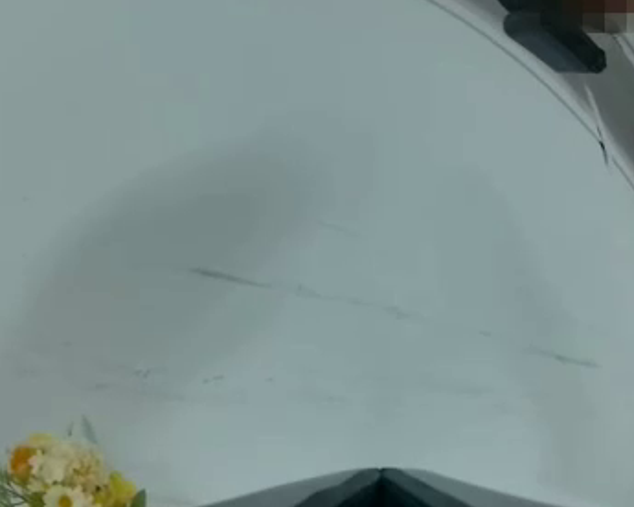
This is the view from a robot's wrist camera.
Q: Range to the spot at column 208, row 307? Round it. Tell me briefly.
A: About 33 centimeters.
Q: Measure the straight-line distance from the spot at column 208, row 307 to the spot at column 157, row 166. Round it. Tell me briefly.
A: About 20 centimeters.
Q: does the spot at column 362, row 322 sit closer to the lens than the spot at column 565, row 265 does
Return a boolean.
A: true
Q: Is the spot at column 300, row 236 at less than 20 centimeters from the camera? Return a boolean.
A: false
Q: How far does the spot at column 157, row 166 lie from the point of view of this shot? Round it. Tell me briefly.
A: I'd say 37 centimeters.
Q: Give the depth of the spot at column 607, row 394 relative to the camera. Round it. Tell me briefly.
A: Looks like 46 centimeters.
